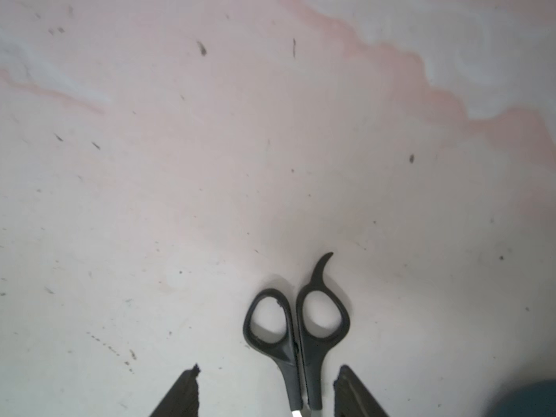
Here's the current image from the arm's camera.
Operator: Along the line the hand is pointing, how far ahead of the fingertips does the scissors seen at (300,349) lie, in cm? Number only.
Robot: 3.6
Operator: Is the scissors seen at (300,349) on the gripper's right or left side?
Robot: right
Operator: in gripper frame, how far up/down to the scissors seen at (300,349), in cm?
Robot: 2.4 down
